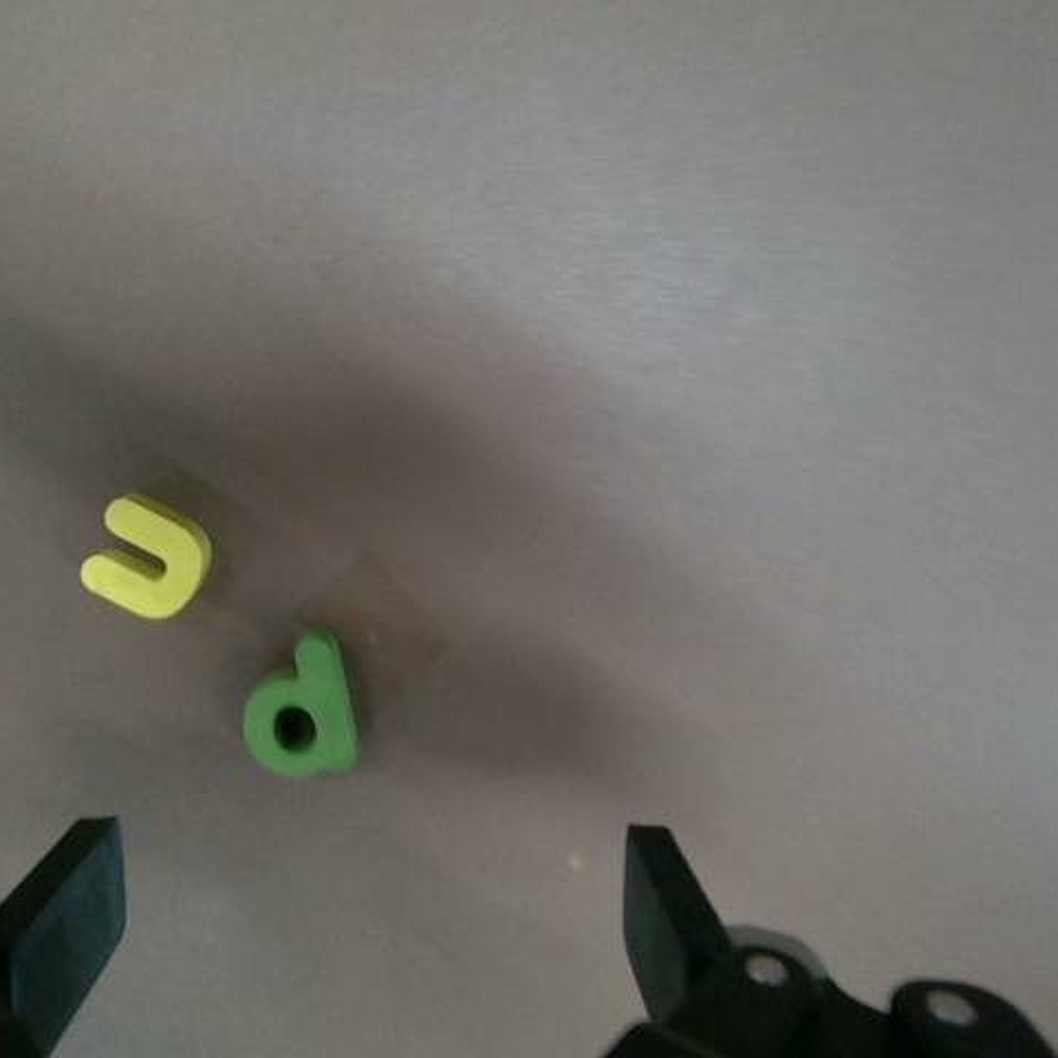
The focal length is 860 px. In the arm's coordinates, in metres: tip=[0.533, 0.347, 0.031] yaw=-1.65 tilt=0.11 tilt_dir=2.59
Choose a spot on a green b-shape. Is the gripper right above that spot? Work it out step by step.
Green b-shape: at (303, 732)
Spot straight below the gripper: (398, 748)
Offset right in the image ≈ -0.022 m
Offset up in the image ≈ 0.004 m
Image right, in the arm's axes = (cos(yaw), sin(yaw)) = (cos(-1.65), sin(-1.65)) = (-0.079, -0.997)
Image up, in the arm's axes = (-sin(yaw), cos(yaw)) = (0.997, -0.079)
Move = offset right × image right + offset up × image up = -0.022 × (-0.079, -0.997) + 0.004 × (0.997, -0.079) = (0.006, 0.022) m
Target = tip + move = (0.533, 0.347) + (0.006, 0.022) = (0.539, 0.369) m
Length of the move = √(0.006² + 0.022²) = 0.023 m
Lined up (within 0.02 m)? 0.023 ≥ 0.02, so no
